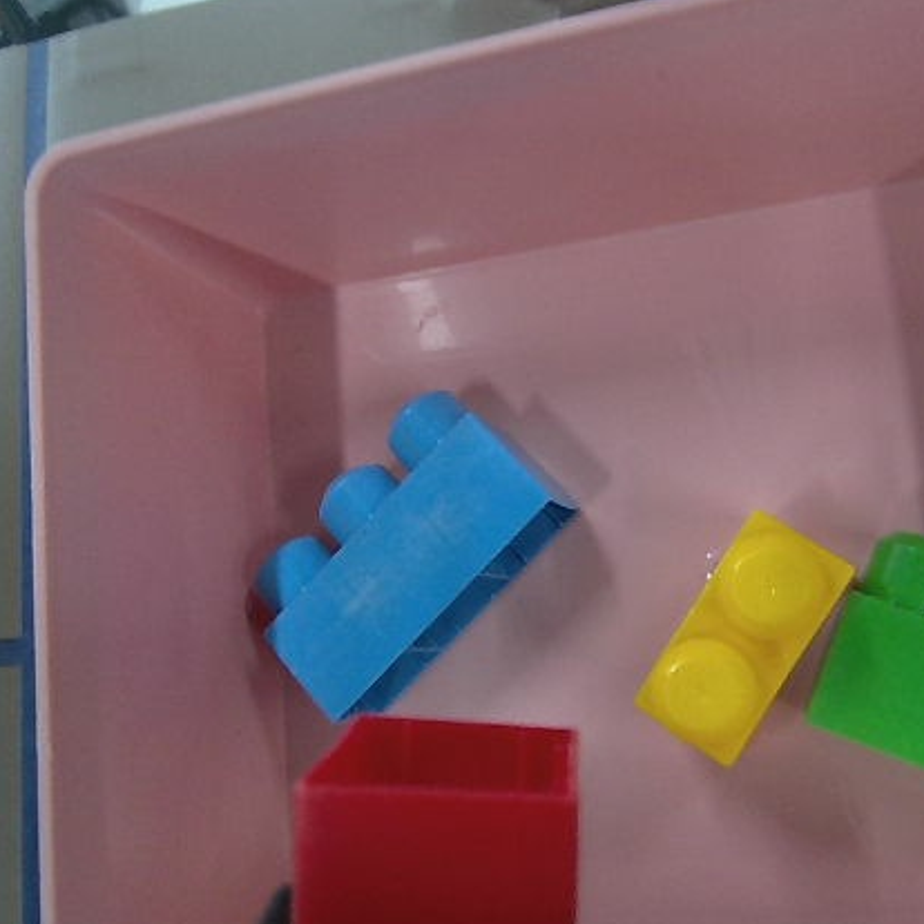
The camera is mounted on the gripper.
* **the red block at [431, 887] left or right of hand:** left
* **Vertical gripper aim correction toward the red block at [431, 887] (wrist cam):** up
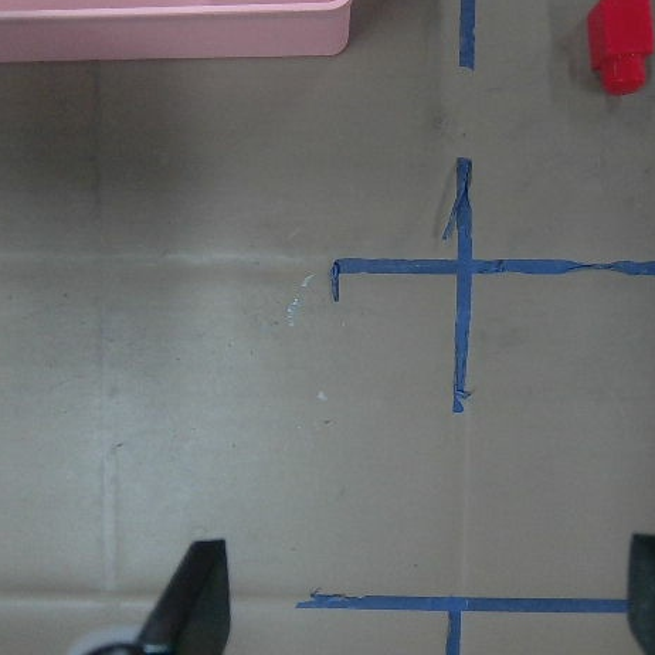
* **the red block at [620, 37] left or right of hand:** right
* **Vertical gripper aim correction toward the red block at [620, 37] (wrist cam):** up
